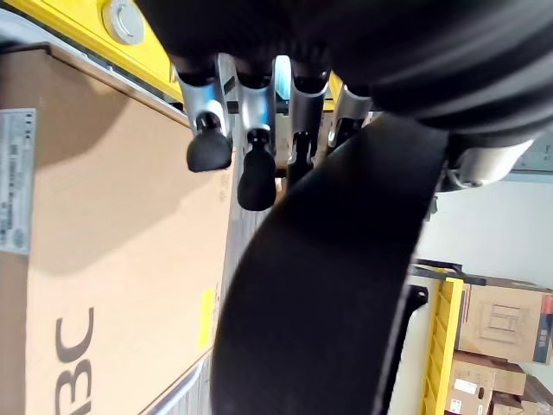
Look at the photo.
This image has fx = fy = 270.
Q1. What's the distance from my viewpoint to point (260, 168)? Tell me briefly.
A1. The distance from the camera to point (260, 168) is 11.5 cm.

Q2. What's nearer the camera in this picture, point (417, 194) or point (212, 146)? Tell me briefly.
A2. Depth-wise, of point (417, 194) and point (212, 146), the nearer is point (417, 194).

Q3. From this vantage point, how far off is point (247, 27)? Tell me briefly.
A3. The z-distance from the camera to point (247, 27) is 6.5 cm.

